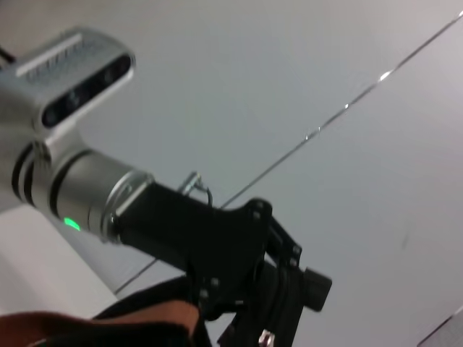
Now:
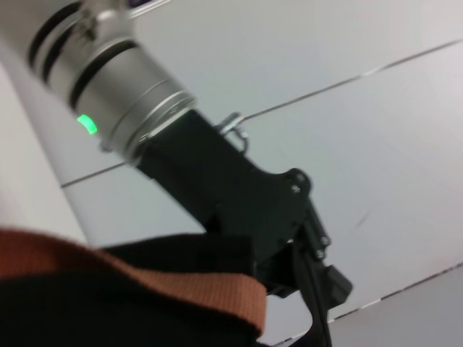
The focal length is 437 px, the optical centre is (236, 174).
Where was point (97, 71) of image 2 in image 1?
[61, 181]
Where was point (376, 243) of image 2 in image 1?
[432, 256]
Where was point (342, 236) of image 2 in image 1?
[394, 258]
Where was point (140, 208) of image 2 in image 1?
hidden
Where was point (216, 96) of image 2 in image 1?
[227, 165]
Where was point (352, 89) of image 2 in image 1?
[349, 117]
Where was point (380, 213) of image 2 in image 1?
[424, 224]
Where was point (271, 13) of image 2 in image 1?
[251, 79]
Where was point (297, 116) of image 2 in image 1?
[306, 158]
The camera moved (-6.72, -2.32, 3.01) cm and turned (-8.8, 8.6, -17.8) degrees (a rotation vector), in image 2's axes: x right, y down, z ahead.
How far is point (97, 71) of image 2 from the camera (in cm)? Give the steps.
In image 1: (61, 181)
Lens distortion: small
Without the rotation = (61, 181) rotated by (8.8, -8.6, 17.8) degrees = (-6, 42)
Disparity in x = -6 - 97 = -103 px
Pixels from centre = -6 - 236 = -242 px
Depth = (focal length × move right - pixels from centre × move ahead) / disparity = (437 × (-6.72) - (-242) × 3.01) / (-103) = (-2936.64 - (-728.42)) / (-103) = -2208.22 / (-103) = 21.4 cm
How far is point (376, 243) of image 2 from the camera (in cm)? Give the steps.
In image 1: (432, 256)
Lens distortion: small
Without the rotation = (432, 256) rotated by (8.8, -8.6, 17.8) degrees = (333, 229)
Disparity in x = 333 - 376 = -43 px
Pixels from centre = 333 - 236 = 97 px
Depth = (focal length × move right - pixels from centre × move ahead) / disparity = (437 × (-6.72) - 97 × 3.01) / (-43) = (-2936.64 - 291.97) / (-43) = -3228.61 / (-43) = 75.1 cm
